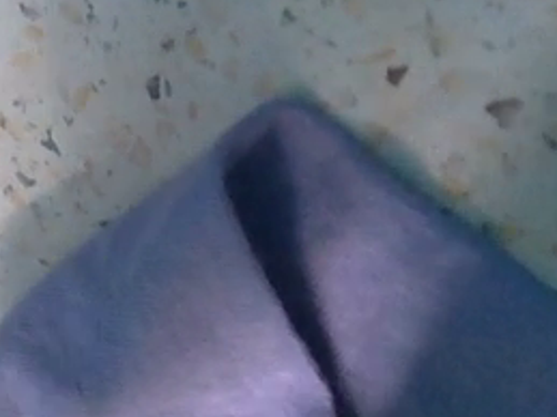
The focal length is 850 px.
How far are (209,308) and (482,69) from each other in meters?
0.035

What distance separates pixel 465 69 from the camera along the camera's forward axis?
77mm

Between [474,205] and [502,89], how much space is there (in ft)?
0.036

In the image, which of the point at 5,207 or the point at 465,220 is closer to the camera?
the point at 465,220

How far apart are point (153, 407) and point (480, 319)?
37mm

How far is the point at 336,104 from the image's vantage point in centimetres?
8.3

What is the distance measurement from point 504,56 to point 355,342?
3.0cm

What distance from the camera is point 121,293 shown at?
0.091m

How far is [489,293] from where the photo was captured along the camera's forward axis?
0.259 ft

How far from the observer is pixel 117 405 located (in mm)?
94

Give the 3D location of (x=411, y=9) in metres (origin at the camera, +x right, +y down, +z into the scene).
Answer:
(0.012, -0.017, 0.077)

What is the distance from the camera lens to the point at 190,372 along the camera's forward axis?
0.295 feet

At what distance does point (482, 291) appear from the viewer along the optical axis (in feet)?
0.260

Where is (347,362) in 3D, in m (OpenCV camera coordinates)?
(0.007, 0.016, 0.086)

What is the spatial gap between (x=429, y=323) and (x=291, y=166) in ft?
0.066

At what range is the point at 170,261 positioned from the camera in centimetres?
8.8

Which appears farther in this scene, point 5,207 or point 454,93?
point 5,207

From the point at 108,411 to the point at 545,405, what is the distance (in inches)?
1.85

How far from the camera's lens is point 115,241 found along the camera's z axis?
94 millimetres

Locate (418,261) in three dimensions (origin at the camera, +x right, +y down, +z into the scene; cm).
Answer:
(1.3, 0.5, 8.1)
